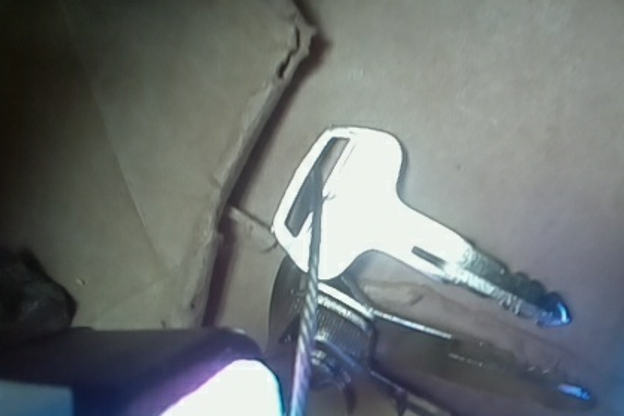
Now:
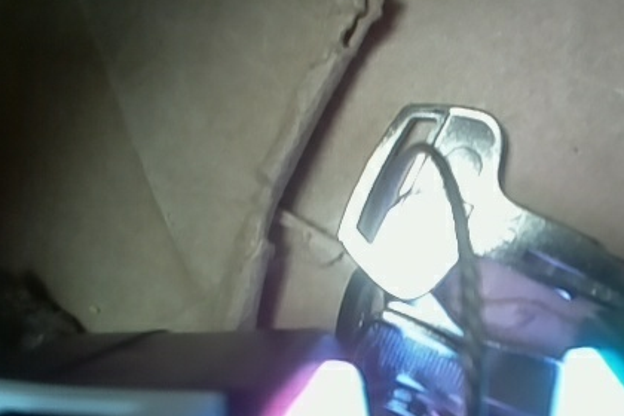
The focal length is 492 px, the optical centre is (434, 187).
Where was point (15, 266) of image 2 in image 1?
[13, 245]
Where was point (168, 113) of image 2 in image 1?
[140, 122]
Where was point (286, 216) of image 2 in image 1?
[233, 211]
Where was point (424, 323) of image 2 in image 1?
[336, 299]
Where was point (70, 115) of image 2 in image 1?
[59, 119]
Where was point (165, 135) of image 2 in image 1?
[138, 141]
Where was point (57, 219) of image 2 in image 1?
[48, 206]
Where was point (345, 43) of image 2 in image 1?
[280, 75]
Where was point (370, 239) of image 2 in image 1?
[295, 233]
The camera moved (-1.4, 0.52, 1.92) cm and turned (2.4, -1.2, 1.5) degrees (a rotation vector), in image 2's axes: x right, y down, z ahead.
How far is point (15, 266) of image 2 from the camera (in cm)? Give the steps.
Same point in image 1: (13, 245)
Lens distortion: too large to triangulate
Depth ≈ 9.4 cm
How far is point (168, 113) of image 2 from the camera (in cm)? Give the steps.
Same point in image 1: (140, 122)
Lens distortion: too large to triangulate
Depth ≈ 8.6 cm
